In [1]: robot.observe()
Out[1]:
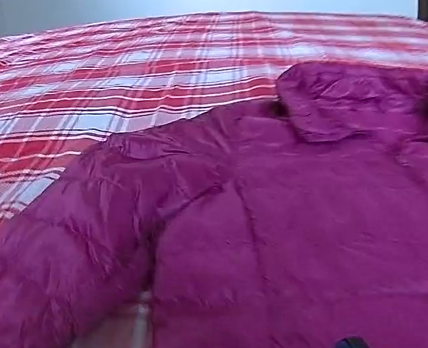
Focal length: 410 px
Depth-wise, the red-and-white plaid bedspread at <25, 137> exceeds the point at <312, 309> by 26.9 centimeters.
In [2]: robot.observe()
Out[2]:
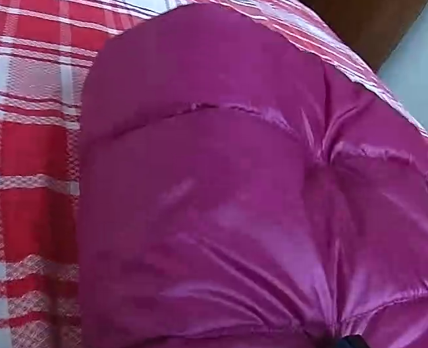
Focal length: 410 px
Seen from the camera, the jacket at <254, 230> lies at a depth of 11.3 centimeters.
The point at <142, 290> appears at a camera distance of 10.5 centimeters.
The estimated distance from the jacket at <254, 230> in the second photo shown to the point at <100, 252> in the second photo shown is 4.5 centimeters.
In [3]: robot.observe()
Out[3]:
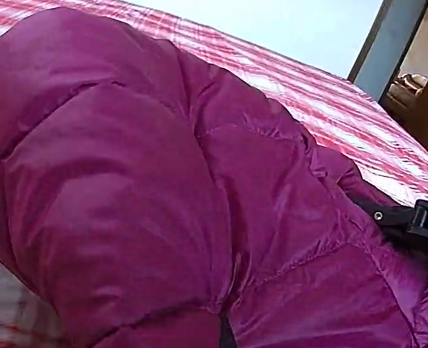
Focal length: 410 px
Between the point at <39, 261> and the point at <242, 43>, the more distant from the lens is the point at <242, 43>.
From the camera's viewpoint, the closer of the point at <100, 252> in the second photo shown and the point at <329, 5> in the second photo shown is the point at <100, 252> in the second photo shown.
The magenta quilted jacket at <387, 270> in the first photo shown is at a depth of 24.6 centimeters.
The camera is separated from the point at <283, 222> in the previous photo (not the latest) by 11.8 centimeters.
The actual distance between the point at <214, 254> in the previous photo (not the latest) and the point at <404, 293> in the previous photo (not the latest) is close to 7.2 centimeters.
